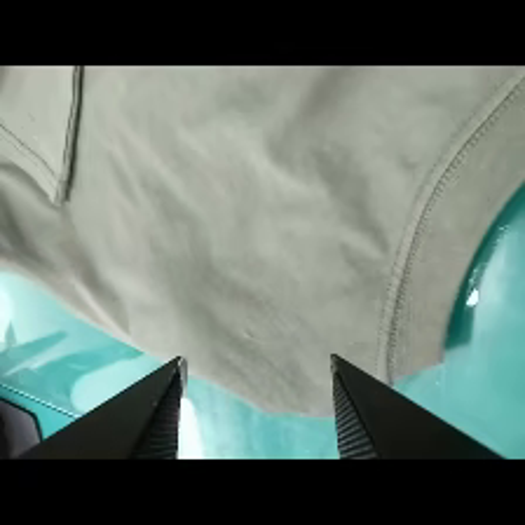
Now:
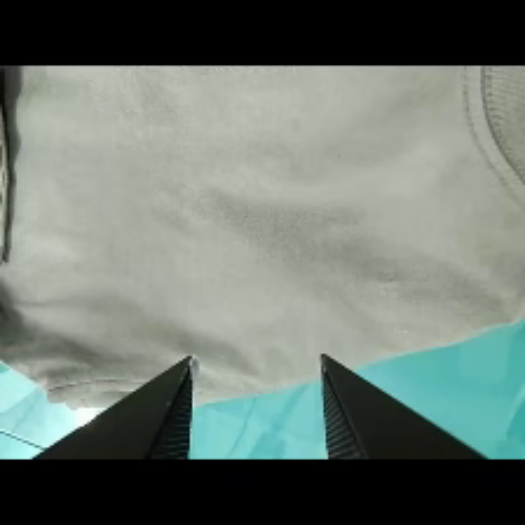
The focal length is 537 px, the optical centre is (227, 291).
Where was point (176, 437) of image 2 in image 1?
on the gripper
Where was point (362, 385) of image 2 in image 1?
on the gripper
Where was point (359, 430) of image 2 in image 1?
on the gripper
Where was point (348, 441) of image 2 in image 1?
on the gripper
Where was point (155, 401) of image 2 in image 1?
on the gripper
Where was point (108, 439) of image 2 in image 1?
on the gripper
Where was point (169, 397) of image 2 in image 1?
on the gripper
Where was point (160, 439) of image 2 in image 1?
on the gripper
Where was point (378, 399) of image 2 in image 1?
on the gripper
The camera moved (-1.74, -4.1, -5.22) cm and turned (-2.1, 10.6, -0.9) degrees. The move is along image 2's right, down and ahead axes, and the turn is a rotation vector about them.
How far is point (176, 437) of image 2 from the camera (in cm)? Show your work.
In image 1: it moves with the camera, so can't triangulate
Estimated depth ≈ 14.3 cm
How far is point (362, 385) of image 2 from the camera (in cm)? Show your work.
In image 1: it moves with the camera, so can't triangulate
Estimated depth ≈ 14.5 cm
